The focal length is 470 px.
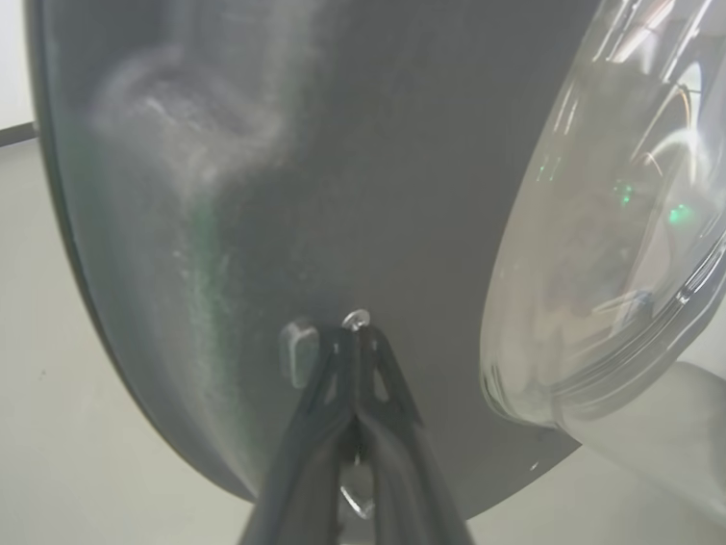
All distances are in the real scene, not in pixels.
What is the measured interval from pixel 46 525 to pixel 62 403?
0.16 metres

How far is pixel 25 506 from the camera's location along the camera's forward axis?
0.56 meters

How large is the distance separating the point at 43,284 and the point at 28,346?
135mm

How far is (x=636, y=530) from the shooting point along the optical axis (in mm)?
500

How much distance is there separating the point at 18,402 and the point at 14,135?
83.0cm

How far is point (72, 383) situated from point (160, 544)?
0.28 meters

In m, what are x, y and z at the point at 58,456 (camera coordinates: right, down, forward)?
(-0.379, 0.230, 0.602)

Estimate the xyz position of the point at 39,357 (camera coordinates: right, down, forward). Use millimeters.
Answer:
(-478, 126, 712)

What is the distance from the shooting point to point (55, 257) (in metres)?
0.86

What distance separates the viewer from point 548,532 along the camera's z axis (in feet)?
1.67

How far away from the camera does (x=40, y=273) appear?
840 mm

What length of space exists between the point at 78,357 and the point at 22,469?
0.16 m

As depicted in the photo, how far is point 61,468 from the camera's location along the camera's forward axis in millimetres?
593

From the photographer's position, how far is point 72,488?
0.57 m

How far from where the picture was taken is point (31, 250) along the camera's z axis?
883 millimetres

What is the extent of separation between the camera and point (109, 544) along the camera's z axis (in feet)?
1.74

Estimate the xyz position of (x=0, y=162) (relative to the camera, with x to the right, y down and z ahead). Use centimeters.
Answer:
(-86.4, -26.3, 112.2)
